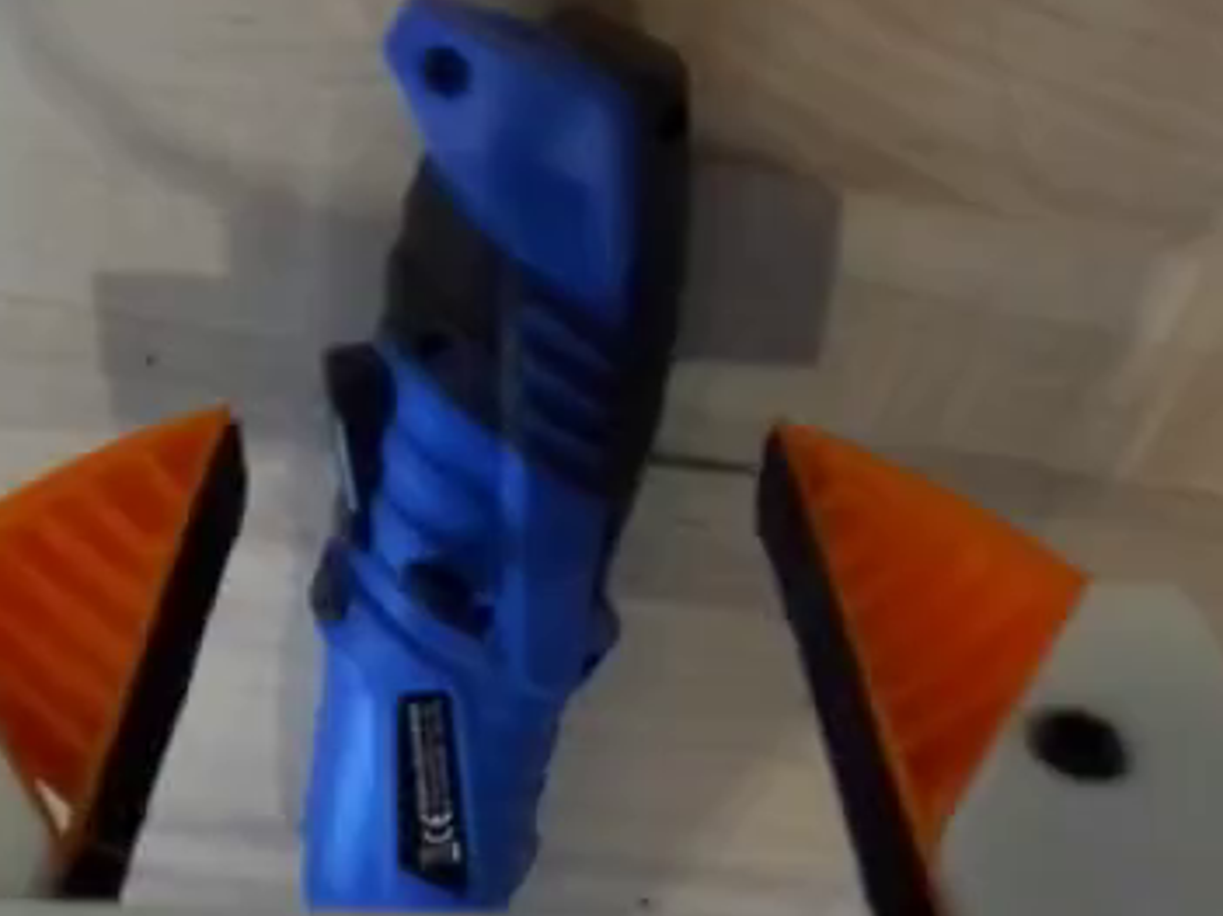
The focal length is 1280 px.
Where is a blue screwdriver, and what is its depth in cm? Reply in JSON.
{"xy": [506, 433], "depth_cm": 20.0}
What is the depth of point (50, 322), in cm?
23.1
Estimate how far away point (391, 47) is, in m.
0.179
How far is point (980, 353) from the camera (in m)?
0.239
